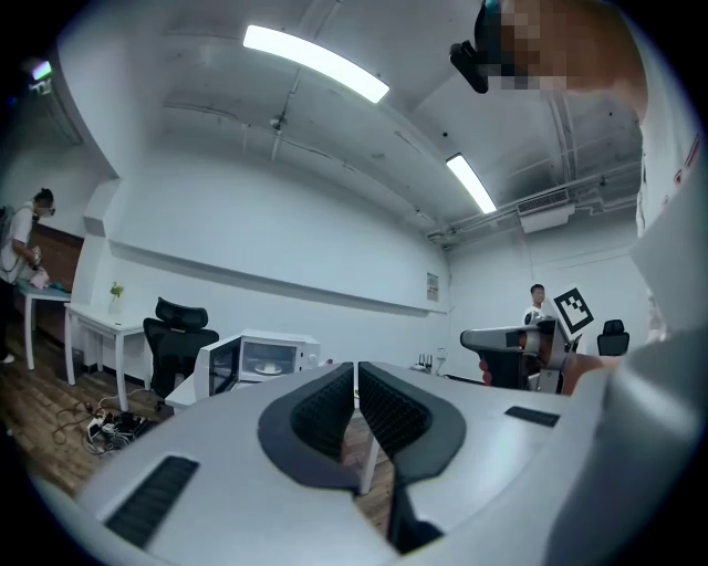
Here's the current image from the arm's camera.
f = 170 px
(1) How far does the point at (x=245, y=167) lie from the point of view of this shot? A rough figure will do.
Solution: About 64 in
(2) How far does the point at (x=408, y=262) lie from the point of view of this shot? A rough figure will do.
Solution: About 114 in
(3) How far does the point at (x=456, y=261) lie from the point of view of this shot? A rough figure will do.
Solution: About 139 in
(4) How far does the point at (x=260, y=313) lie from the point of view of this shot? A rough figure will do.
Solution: About 67 in
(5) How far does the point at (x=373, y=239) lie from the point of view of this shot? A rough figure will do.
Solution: About 100 in
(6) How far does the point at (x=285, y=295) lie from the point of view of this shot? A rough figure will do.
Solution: About 74 in
